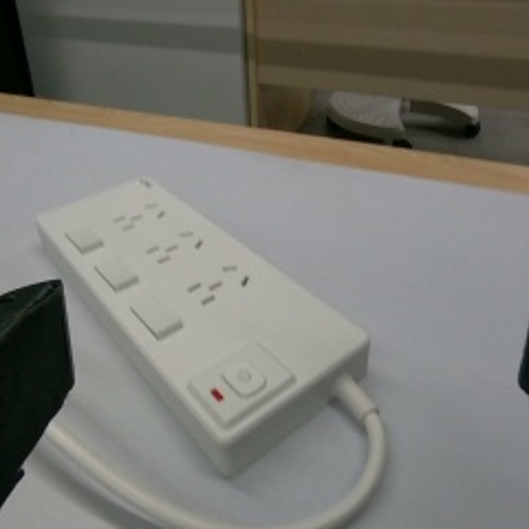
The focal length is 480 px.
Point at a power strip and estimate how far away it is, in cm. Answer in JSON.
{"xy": [241, 349], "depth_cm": 21.2}
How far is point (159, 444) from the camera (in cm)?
20.6
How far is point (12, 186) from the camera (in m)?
0.40
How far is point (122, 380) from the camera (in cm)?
23.4
